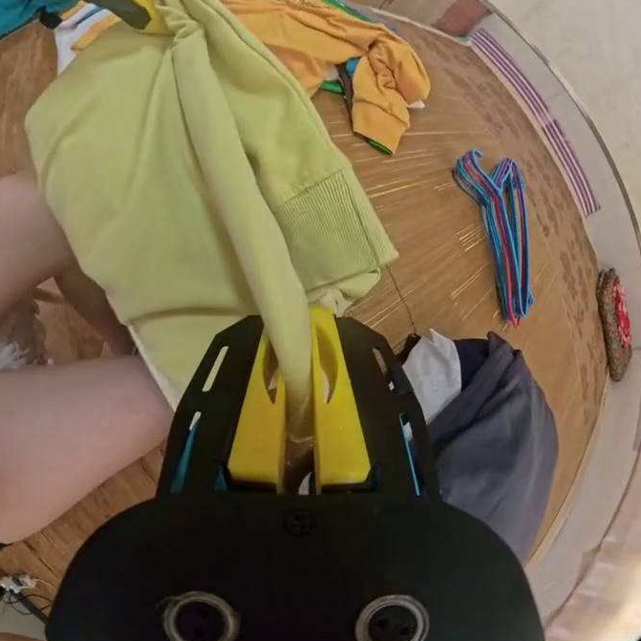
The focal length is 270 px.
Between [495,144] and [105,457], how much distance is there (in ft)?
3.747

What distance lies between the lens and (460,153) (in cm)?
52.2

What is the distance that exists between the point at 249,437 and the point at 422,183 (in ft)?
1.643

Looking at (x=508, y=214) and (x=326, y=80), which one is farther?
(x=508, y=214)

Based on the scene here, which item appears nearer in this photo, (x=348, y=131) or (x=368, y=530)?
(x=368, y=530)

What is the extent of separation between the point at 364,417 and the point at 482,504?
0.180m

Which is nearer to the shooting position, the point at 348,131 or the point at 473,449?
the point at 473,449

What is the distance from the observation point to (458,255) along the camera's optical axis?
443 millimetres

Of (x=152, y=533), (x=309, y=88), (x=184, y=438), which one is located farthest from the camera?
(x=309, y=88)

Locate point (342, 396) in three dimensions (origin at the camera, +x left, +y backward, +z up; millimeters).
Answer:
(-7, -79, -23)

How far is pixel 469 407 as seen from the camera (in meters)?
0.228

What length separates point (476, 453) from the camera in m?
0.180

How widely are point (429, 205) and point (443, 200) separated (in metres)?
0.054

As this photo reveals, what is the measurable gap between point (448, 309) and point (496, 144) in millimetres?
699

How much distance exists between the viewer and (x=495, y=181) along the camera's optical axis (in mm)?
491

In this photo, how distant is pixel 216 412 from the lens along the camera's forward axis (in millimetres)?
71

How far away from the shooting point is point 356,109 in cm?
36.2

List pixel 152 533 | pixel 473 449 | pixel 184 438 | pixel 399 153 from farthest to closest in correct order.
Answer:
pixel 399 153
pixel 473 449
pixel 184 438
pixel 152 533

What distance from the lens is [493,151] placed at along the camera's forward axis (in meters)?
0.624

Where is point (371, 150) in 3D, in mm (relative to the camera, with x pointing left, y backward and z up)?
(-89, -389, 280)

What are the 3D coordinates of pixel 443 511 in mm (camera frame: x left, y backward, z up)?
(-28, -47, -42)

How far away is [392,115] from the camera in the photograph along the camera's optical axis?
0.366 meters

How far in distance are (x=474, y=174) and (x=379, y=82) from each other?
25.4 centimetres
